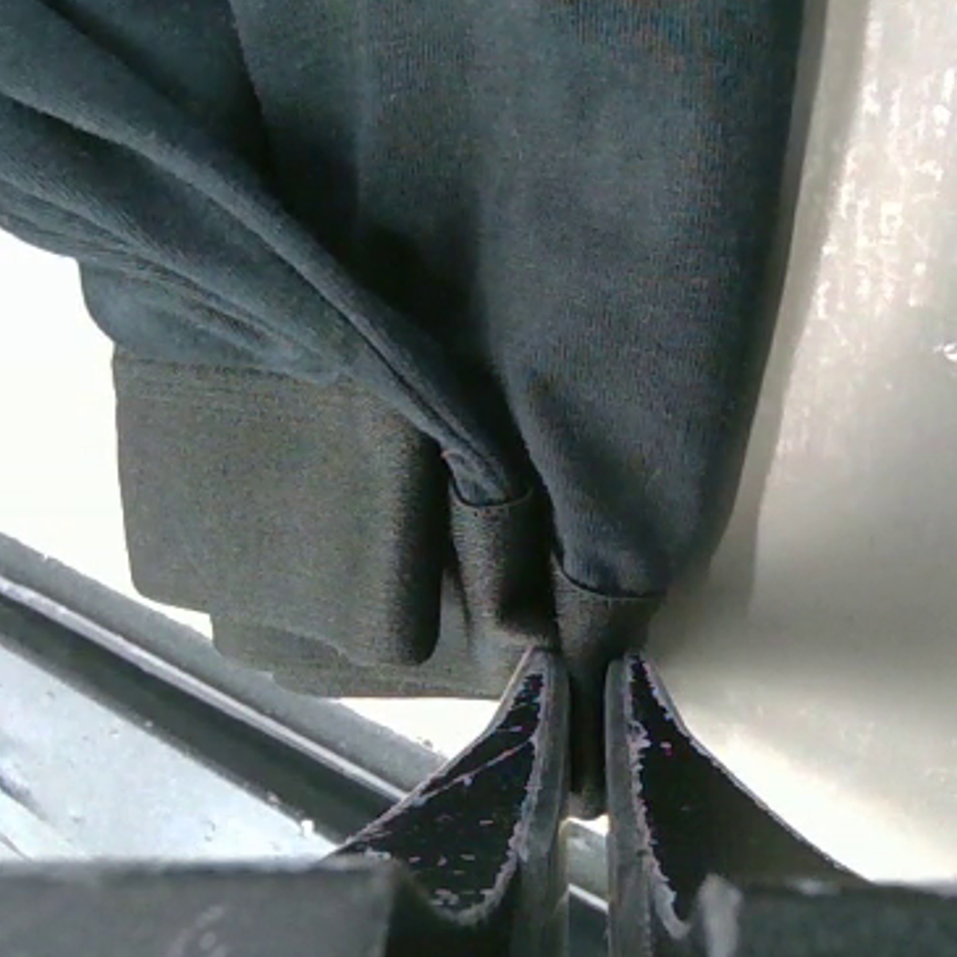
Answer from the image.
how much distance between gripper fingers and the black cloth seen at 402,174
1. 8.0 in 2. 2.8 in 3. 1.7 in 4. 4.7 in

2

